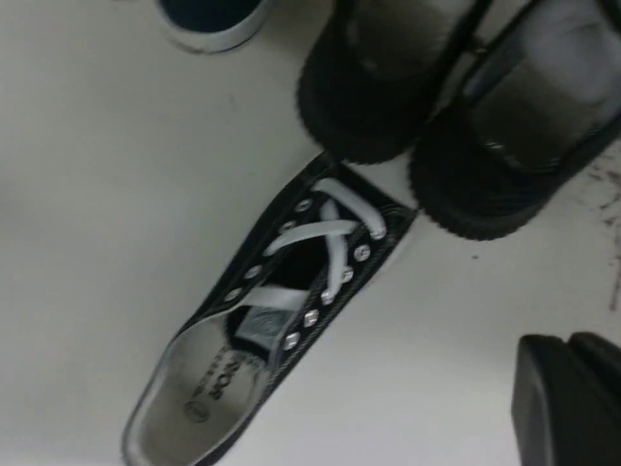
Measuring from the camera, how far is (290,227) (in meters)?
0.36

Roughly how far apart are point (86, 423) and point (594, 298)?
36.6 centimetres

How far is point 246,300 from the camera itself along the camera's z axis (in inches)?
13.21

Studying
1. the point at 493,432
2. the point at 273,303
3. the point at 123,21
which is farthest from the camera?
the point at 123,21

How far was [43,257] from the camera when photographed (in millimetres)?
437

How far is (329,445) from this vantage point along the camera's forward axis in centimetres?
39.9

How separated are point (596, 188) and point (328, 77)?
0.21 metres

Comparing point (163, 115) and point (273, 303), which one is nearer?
point (273, 303)

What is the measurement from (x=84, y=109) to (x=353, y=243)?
24.3 cm

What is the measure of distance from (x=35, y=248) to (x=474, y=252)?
1.050 feet

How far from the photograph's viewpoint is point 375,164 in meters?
0.41

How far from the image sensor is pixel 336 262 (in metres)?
0.35

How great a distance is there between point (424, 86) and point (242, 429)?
238mm

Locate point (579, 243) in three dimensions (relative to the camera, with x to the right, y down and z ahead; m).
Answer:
(0.193, 0.008, 0.418)

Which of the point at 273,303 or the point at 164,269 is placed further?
the point at 164,269

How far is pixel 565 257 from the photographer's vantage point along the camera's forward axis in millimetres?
417

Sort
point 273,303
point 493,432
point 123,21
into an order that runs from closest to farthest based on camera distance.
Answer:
point 273,303 → point 493,432 → point 123,21

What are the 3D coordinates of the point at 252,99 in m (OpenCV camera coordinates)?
(-0.044, -0.102, 0.453)

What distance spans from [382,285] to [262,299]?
11.5 centimetres

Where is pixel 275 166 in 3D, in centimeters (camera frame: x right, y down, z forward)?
(-2.6, -5.0, 44.2)

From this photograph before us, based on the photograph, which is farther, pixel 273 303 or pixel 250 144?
pixel 250 144

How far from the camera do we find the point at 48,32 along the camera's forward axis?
464 mm

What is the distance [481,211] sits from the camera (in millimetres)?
387
